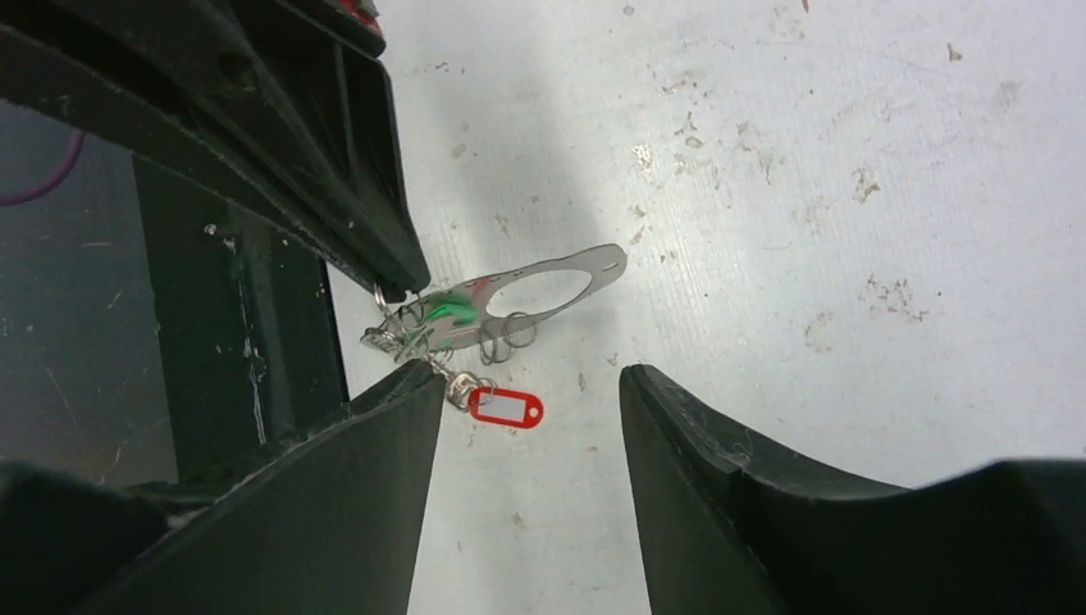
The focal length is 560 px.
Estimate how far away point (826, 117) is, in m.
0.340
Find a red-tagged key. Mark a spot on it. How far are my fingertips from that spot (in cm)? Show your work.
Where the fingertips would meet: pixel (527, 374), depth ≈ 14.9 cm
Red-tagged key: pixel (500, 406), depth ≈ 35.8 cm
Forward = object depth − fingertip depth = 35.8 − 14.9 = 20.9 cm
Right of the fingertips ≈ -2.2 cm
Down from the fingertips ≈ 4.6 cm
Straight-line distance = √(forward² + right² + down²) = √(20.9² + (-2.2)² + 4.6²) = 21.5 cm
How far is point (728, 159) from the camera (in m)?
0.348
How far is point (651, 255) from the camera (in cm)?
35.1
